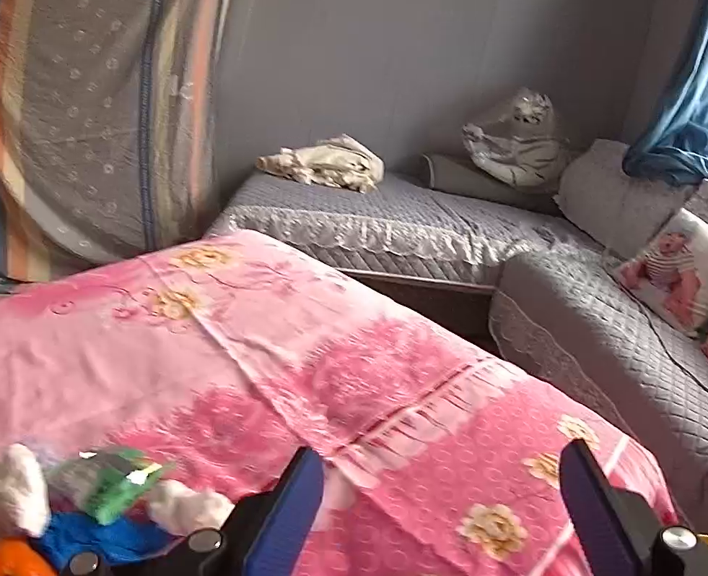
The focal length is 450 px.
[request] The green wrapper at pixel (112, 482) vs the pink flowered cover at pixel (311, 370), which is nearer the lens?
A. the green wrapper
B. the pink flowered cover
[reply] A
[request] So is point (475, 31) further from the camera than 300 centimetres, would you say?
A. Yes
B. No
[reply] B
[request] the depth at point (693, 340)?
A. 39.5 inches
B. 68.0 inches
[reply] A
